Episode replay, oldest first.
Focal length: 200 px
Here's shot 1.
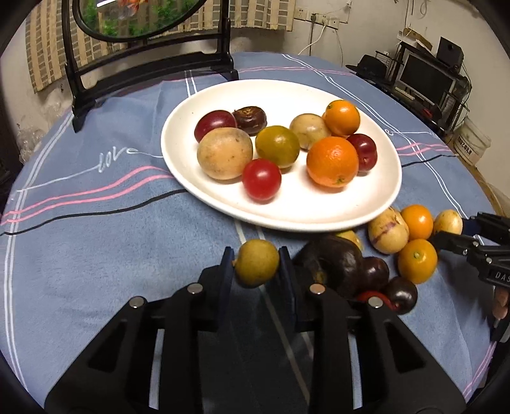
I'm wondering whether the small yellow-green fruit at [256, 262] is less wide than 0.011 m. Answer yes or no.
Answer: No.
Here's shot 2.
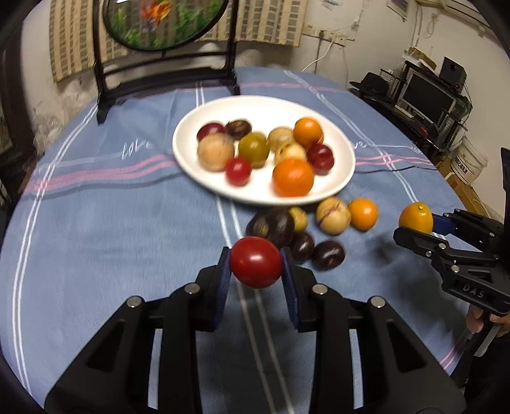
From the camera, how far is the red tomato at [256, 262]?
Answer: 0.100 m.
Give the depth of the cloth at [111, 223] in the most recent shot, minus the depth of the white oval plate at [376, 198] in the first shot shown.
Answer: 0.025 m.
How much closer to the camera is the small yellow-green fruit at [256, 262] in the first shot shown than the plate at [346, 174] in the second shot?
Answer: 0.121 m.
